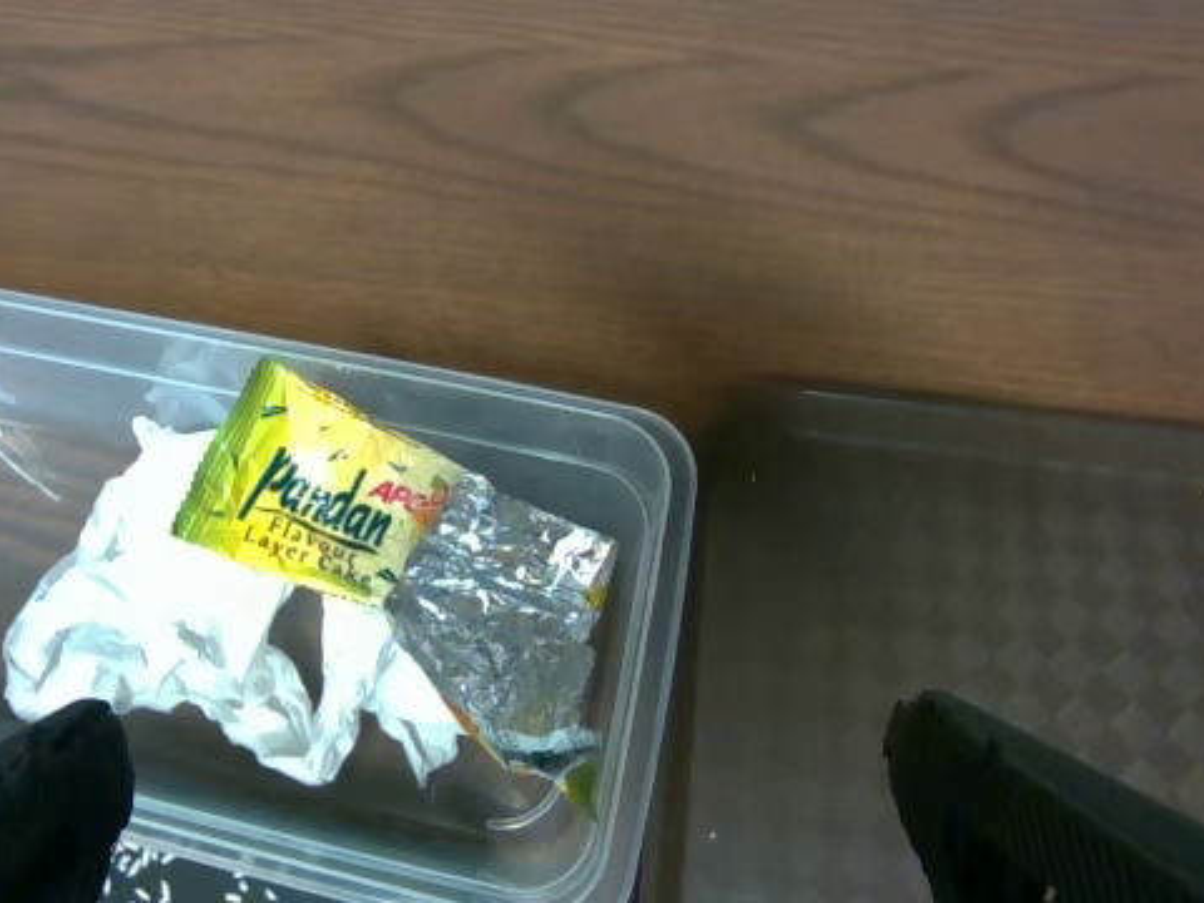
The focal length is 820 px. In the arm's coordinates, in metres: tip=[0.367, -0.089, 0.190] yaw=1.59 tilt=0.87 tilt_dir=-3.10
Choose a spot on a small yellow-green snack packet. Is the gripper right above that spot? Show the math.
Small yellow-green snack packet: at (314, 500)
Going straight down, the gripper lands at: (518, 787)
Offset right in the image ~ -0.059 m
Offset up in the image ~ 0.077 m
Image right, in the arm's axes = (cos(yaw), sin(yaw)) = (cos(1.59), sin(1.59)) = (-0.019, 1.000)
Image up, in the arm's axes = (-sin(yaw), cos(yaw)) = (-1.000, -0.019)
Move = offset right * image right + offset up * image up = -0.059 * (-0.019, 1.000) + 0.077 * (-1.000, -0.019) = (-0.076, -0.060) m
Target = tip + move = (0.367, -0.089) + (-0.076, -0.060) = (0.291, -0.149) m
Distance to move = sqrt((-0.076)**2 + (-0.060)**2) = 0.097 m
Lined up (within 0.02 m)? 0.097 >= 0.02, so no
